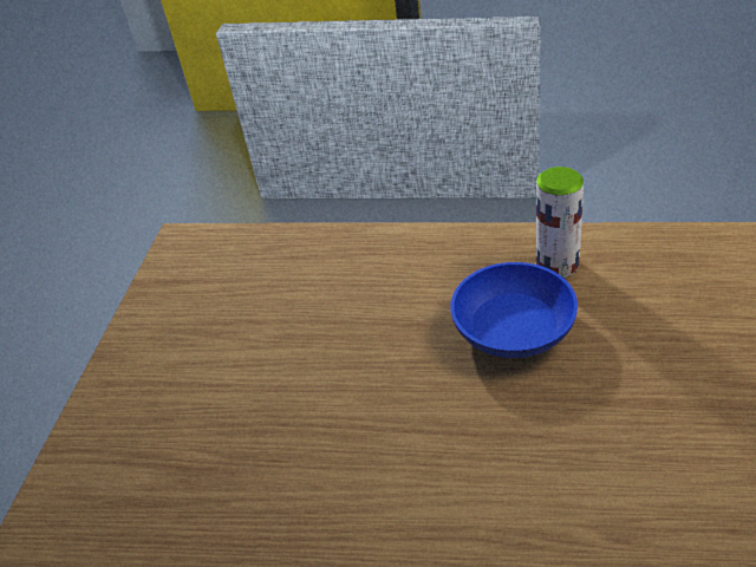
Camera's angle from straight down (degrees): 48
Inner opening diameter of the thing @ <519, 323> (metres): 0.134
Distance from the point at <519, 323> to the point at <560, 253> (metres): 0.099
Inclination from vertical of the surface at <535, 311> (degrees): 90
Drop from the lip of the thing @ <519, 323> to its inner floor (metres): 0.031
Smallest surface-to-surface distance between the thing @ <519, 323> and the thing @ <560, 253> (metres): 0.019
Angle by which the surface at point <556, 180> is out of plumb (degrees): 90
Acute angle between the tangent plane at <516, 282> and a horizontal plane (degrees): 49
